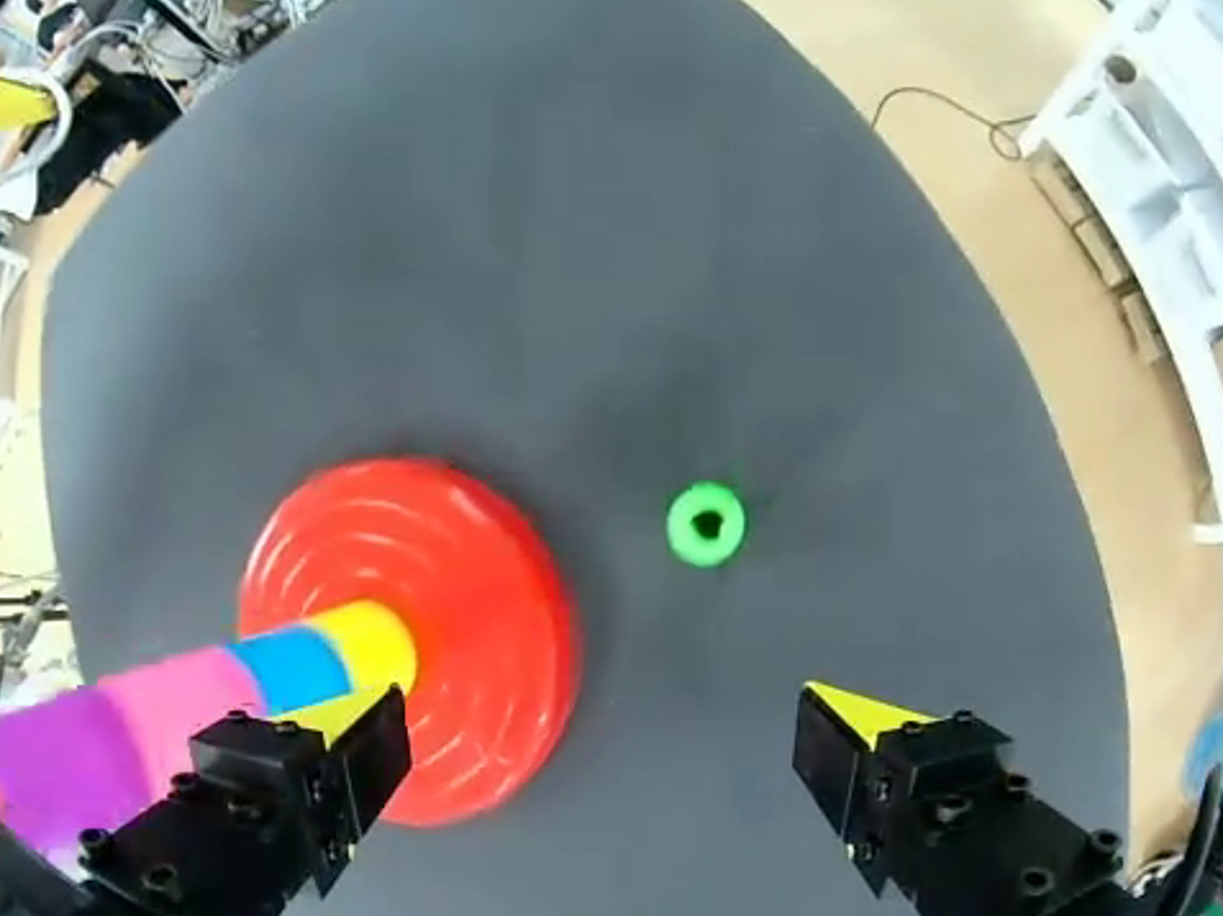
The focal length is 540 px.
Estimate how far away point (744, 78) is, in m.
0.229
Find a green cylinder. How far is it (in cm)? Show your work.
Pixel: (706, 524)
Opposite edges: (706, 483), (706, 565)
Apparent span = 565 - 483 = 82 px
Real span ≈ 2.6 cm
Depth = focal length × real span / apparent span = 540 × 2.6 / 82 = 17.1 cm
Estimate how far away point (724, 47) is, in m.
0.231
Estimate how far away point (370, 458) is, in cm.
23.9
